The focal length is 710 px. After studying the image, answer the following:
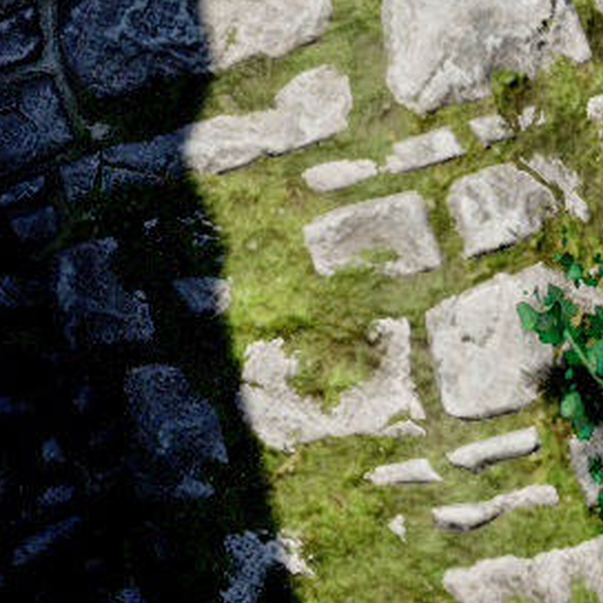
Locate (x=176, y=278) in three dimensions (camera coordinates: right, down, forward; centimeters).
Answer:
(-60, -12, 332)

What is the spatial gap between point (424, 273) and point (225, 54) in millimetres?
1308

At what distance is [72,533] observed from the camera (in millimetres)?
3246

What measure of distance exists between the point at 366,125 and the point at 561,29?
0.97m

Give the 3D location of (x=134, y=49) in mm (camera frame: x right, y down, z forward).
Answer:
(-803, -1210, 3249)

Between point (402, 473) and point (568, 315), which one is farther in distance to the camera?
point (402, 473)

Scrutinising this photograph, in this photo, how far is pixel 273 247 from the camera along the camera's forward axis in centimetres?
310

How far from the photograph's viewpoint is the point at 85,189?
3466 mm

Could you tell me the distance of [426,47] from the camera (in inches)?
112

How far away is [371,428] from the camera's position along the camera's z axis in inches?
120

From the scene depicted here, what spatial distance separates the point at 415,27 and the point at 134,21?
1337 mm

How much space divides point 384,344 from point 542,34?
4.83 feet

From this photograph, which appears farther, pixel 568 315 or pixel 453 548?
pixel 453 548

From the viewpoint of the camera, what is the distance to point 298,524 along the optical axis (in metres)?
3.24

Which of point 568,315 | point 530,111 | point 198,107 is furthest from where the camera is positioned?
point 198,107

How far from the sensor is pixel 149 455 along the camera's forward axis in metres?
3.51

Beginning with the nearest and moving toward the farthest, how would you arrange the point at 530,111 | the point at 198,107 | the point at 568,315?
1. the point at 568,315
2. the point at 530,111
3. the point at 198,107

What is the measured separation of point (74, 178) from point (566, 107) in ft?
7.63

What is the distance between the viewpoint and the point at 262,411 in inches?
127

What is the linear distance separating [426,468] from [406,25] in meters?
1.81

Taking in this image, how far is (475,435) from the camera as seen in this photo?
2910mm

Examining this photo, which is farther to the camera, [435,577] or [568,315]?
[435,577]

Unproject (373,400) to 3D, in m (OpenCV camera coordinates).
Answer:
(0.29, 0.39, 3.02)
